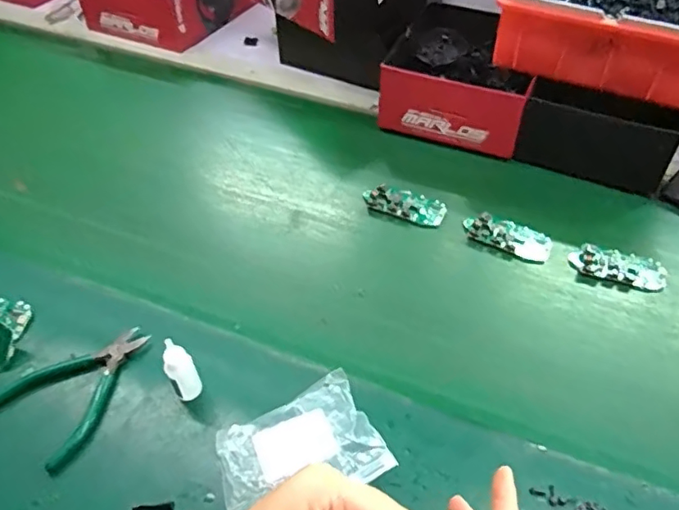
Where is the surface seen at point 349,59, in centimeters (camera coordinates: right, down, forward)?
(1.6, -29.5, 83.3)

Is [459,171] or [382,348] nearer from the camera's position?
[382,348]

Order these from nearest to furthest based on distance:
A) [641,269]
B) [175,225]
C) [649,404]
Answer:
[649,404]
[641,269]
[175,225]

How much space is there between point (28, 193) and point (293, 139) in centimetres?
32.6

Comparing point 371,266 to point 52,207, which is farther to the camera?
point 52,207

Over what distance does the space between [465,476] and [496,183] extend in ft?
1.282

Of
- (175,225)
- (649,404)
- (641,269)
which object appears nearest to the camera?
(649,404)

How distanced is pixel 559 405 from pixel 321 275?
265 millimetres

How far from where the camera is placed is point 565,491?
425mm

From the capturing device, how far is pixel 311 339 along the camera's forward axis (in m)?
0.530

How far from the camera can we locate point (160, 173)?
2.406ft

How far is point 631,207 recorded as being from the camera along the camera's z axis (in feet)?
2.113

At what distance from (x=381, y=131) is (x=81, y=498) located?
548mm

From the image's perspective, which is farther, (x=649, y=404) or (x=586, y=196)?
(x=586, y=196)

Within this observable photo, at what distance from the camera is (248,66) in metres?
0.883

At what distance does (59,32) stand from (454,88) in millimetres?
709

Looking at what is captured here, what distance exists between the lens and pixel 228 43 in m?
0.928

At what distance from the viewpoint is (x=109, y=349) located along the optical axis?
51.6 cm

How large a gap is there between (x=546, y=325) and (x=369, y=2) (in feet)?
1.650

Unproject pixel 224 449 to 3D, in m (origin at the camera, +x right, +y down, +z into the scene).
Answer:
(-0.090, 0.154, 0.452)

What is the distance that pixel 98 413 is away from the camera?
1.587 ft

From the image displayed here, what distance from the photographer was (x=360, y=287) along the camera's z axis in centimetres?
57.7

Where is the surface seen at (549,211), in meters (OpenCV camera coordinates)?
(0.261, -0.055, 0.669)
